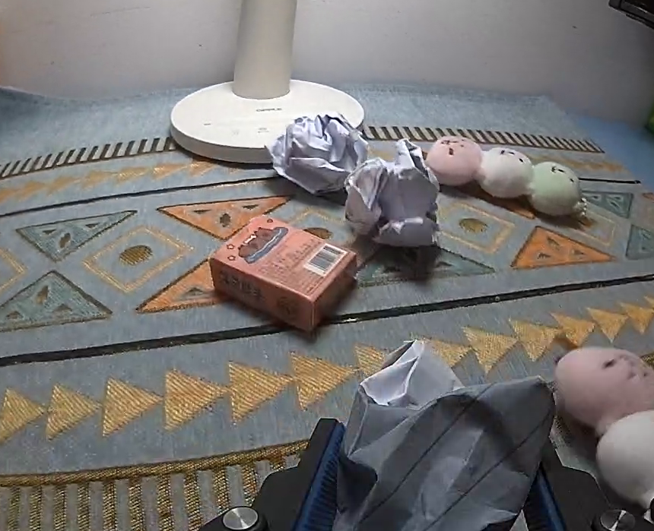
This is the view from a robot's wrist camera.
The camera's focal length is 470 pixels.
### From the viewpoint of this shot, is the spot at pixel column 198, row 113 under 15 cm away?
no

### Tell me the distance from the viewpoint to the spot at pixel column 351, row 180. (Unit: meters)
Around 0.255 m.

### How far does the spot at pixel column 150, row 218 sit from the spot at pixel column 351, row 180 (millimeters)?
approx 121 mm

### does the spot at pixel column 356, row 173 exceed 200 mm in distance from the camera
yes

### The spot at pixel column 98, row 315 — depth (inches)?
About 8.0 in.

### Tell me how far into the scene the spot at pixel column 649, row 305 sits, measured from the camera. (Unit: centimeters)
Depth: 23.3 cm.

